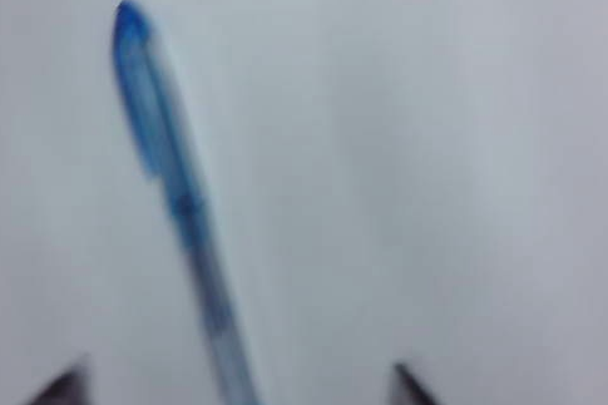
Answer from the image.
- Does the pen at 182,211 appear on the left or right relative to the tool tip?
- Easy: left.
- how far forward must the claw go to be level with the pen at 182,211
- 0.085 m forward.
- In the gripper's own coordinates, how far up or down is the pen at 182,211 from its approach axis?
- Move 0.031 m down.
